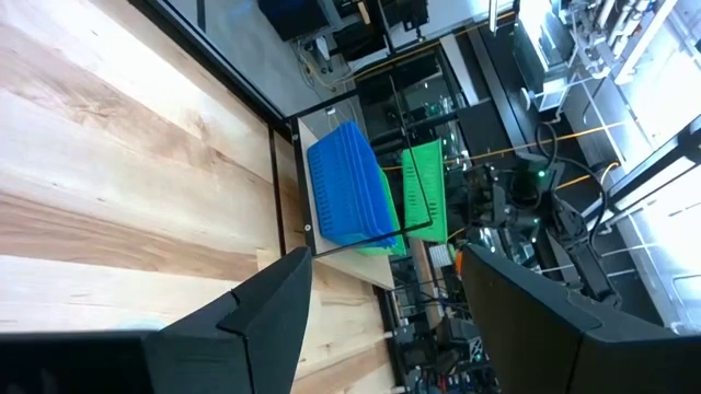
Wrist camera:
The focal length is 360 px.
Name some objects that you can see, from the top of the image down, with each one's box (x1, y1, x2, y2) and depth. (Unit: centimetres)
black metal frame: [129, 0, 291, 141]; 34.7 cm
black metal frame: [468, 30, 527, 147]; 434.7 cm
black metal frame: [366, 46, 469, 155]; 448.8 cm
blue plastic basket: [307, 121, 393, 245]; 41.9 cm

